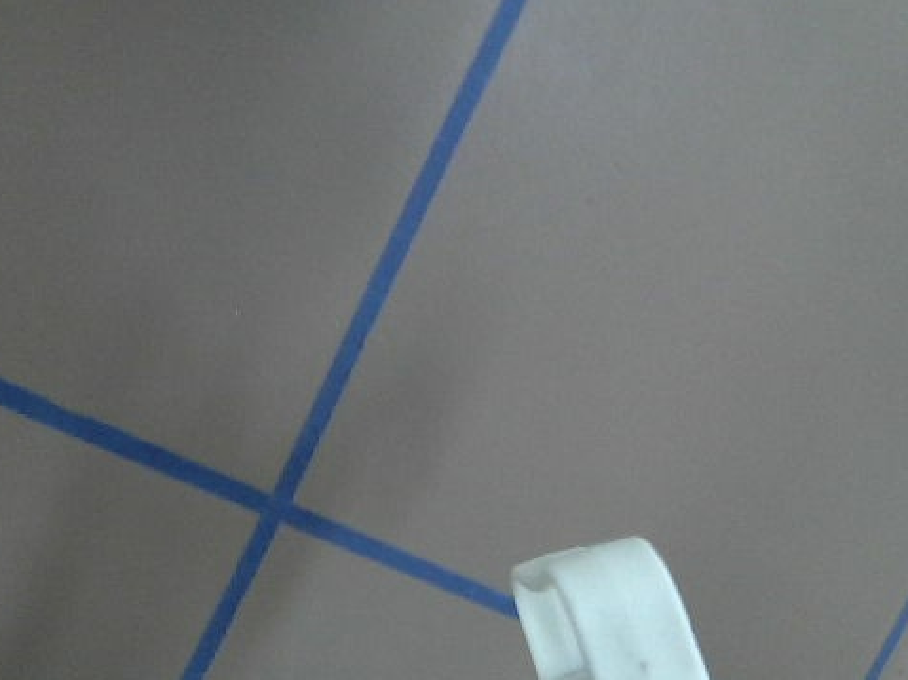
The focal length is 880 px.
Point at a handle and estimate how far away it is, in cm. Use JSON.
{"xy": [603, 612], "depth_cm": 16.6}
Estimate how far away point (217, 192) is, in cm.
35.3
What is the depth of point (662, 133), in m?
0.41
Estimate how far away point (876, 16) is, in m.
0.44
